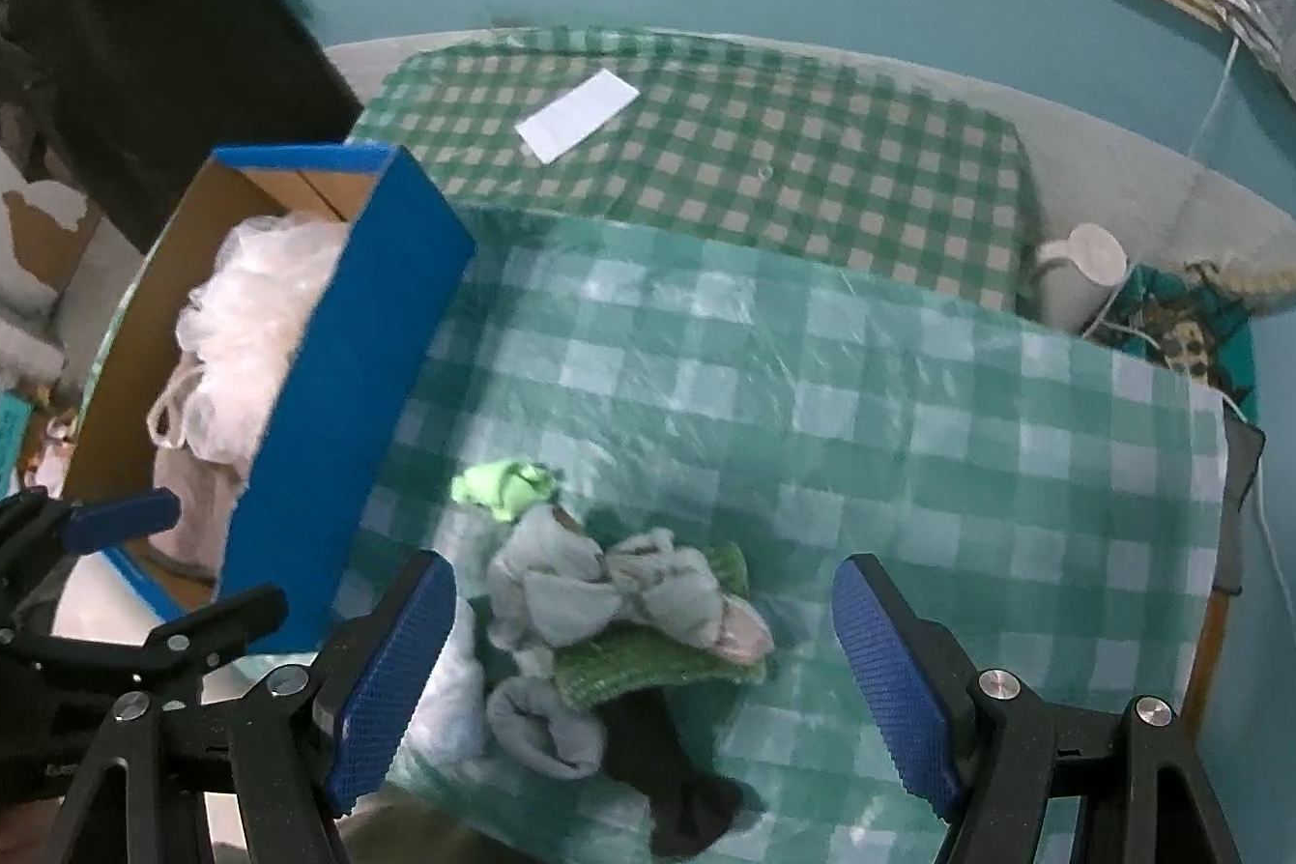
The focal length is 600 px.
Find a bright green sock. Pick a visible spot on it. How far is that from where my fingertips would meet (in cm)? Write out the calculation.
Where the fingertips would meet: at (646, 571), depth ≈ 12.9 cm
Bright green sock: at (503, 488), depth ≈ 31.8 cm
Ahead = object depth - fingertip depth = 31.8 - 12.9 = 18.9 cm
Right of the fingertips ≈ -7.7 cm
Down from the fingertips ≈ 0.8 cm
Distance = √(ahead² + right² + down²) = √(18.9² + (-7.7)² + 0.8²) = 20.4 cm
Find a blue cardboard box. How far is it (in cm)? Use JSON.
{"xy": [348, 372], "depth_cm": 31.2}
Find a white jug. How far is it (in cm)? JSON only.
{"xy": [1082, 271], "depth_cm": 76.1}
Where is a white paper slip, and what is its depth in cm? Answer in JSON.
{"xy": [577, 116], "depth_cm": 87.8}
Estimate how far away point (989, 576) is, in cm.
27.9
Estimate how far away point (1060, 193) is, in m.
0.805
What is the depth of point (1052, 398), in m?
0.300
